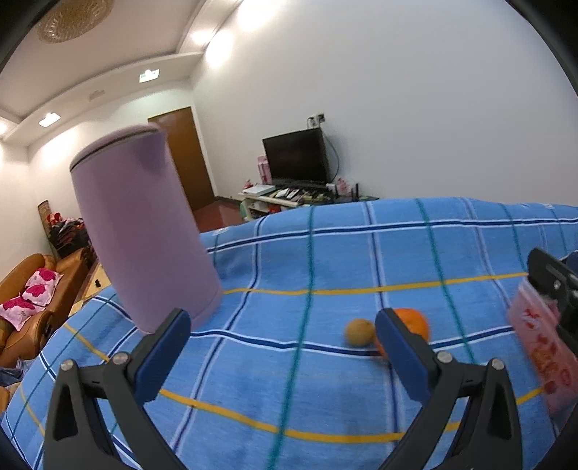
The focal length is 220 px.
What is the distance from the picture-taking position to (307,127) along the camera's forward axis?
1.695m

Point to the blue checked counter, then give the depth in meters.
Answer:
(324, 260), 0.264 meters

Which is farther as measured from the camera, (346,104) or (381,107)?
(346,104)

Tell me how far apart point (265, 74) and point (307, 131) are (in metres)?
0.957

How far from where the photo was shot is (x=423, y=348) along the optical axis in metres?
0.068

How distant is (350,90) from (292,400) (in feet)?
5.496

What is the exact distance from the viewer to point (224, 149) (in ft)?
10.643

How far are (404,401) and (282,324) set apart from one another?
0.136 m

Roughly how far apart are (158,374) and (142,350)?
0.47 inches

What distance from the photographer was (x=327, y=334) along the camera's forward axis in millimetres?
188

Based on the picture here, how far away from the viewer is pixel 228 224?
304.7 centimetres

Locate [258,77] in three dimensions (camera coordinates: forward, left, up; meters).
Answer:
(1.919, 0.306, 1.680)

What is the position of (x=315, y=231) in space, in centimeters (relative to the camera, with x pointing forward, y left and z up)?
(28.6, -3.4, 0.4)

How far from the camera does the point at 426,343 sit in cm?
7.0

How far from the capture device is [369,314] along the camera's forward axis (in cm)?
20.0

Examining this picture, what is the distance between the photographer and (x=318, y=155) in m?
1.617

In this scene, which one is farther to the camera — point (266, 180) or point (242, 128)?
point (242, 128)

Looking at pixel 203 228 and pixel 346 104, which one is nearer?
pixel 346 104
